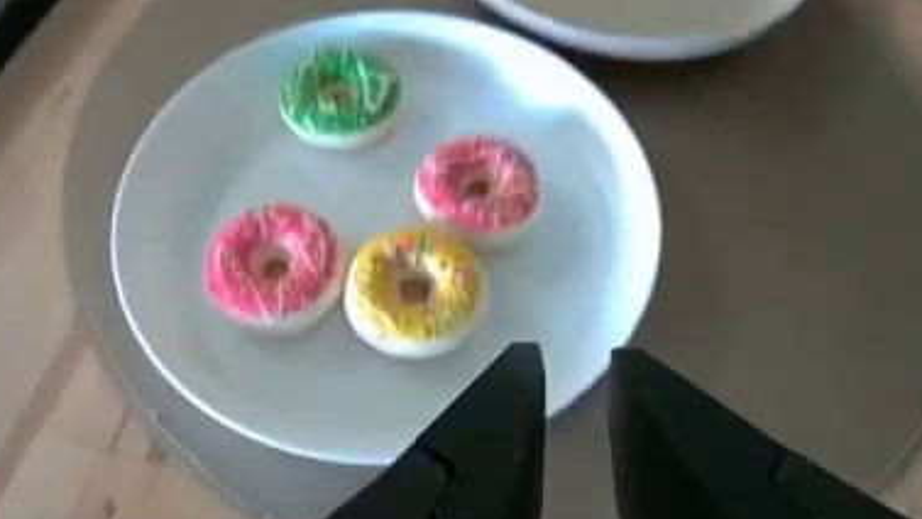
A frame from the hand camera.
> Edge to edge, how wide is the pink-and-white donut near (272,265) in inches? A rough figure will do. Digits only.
2
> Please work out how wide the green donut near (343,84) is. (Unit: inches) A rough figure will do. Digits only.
2
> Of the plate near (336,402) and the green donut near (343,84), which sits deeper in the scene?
green donut
